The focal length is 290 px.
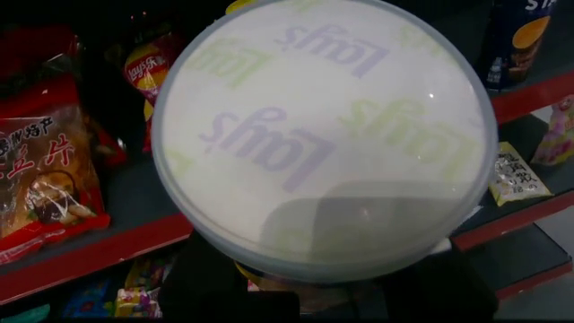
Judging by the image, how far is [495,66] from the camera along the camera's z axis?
42.4 cm

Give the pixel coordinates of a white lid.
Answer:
[324,134]

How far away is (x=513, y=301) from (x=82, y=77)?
1421 millimetres

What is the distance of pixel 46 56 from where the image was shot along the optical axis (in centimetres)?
49.9

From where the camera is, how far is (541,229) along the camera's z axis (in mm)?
1184

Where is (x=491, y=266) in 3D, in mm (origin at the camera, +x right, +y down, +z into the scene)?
(711, 338, 1020)

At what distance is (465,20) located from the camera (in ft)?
1.972

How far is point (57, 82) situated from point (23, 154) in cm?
12.9

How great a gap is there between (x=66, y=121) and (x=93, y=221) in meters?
0.171

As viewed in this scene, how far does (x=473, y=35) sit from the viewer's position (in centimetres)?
54.9

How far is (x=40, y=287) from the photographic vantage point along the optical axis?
0.415 metres

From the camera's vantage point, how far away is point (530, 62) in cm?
40.9

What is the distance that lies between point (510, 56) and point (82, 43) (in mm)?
696

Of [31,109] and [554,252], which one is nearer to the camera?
[31,109]

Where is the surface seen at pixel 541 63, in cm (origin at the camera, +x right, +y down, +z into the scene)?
(38.3, -16.2, 44.0)

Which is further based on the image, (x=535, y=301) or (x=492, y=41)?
(x=535, y=301)

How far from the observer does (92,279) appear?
83.3 cm

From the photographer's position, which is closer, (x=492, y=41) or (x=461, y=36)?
(x=492, y=41)
